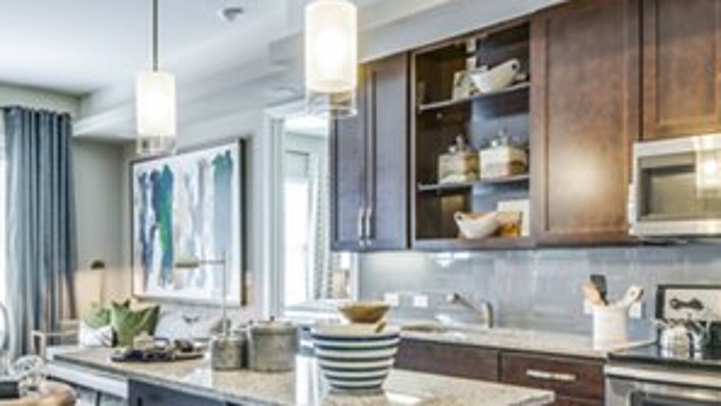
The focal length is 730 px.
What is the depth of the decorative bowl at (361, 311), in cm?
218.9
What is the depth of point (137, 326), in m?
3.748
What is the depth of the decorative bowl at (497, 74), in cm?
391.8
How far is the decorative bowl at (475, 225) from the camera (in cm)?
402.0
